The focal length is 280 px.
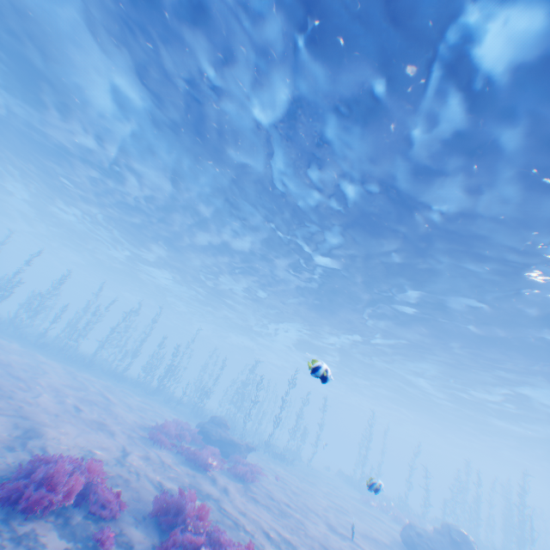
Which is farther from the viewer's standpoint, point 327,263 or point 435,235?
point 327,263

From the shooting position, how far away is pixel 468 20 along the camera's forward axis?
6418 millimetres

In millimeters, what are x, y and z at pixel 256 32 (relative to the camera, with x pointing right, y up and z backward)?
(-562, 7380, -8359)

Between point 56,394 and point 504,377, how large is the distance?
29819 mm

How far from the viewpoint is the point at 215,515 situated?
8750 mm

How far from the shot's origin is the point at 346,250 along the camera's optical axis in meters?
15.8

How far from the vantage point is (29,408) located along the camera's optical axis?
401 inches

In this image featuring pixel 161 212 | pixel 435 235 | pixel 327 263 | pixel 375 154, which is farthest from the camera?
pixel 161 212

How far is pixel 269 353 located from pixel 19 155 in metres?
45.2

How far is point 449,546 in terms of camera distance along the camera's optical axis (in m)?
14.7

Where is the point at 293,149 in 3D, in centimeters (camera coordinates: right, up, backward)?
(77, 522, -1140)

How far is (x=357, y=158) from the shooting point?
10.6 meters

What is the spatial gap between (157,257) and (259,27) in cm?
2665

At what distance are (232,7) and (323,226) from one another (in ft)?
30.8

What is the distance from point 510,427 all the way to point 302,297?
30.2m

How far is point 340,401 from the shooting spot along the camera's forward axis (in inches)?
2835

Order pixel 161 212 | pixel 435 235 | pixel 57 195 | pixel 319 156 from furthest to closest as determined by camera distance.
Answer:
pixel 57 195
pixel 161 212
pixel 435 235
pixel 319 156

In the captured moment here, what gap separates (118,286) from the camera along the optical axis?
5922 cm

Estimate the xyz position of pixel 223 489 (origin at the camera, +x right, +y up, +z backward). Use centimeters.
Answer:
(-211, -886, -1137)

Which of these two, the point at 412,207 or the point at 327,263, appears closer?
the point at 412,207

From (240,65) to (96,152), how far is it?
13189 millimetres

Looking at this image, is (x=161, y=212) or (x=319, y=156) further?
(x=161, y=212)

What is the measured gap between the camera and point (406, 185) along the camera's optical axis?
10.7 m
